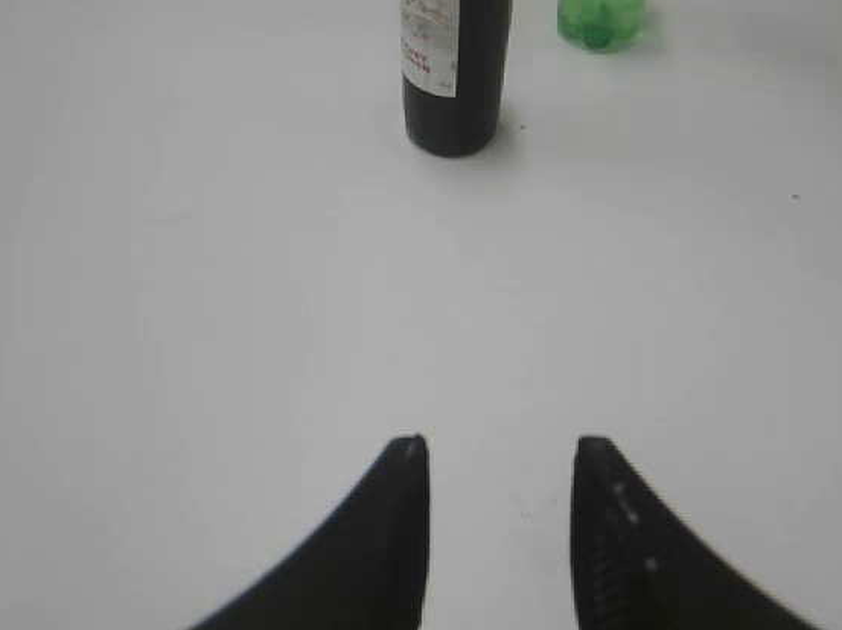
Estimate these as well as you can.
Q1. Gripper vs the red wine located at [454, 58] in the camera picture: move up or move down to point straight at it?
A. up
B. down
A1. A. up

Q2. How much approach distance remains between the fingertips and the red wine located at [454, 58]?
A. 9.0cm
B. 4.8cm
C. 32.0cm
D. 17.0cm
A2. C. 32.0cm

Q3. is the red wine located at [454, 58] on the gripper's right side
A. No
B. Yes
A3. A. No

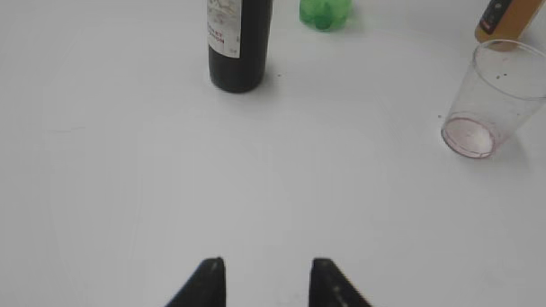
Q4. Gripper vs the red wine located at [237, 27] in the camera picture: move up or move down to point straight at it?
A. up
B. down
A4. A. up

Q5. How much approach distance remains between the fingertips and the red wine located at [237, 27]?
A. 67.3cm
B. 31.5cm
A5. B. 31.5cm

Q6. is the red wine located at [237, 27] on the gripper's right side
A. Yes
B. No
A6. B. No

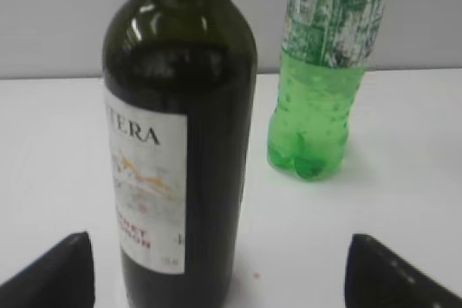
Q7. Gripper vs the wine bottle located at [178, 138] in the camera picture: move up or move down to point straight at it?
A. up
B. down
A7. A. up

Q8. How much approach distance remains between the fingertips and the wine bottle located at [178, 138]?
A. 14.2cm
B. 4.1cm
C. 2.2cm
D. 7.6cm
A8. B. 4.1cm

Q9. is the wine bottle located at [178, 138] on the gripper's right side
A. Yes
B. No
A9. B. No

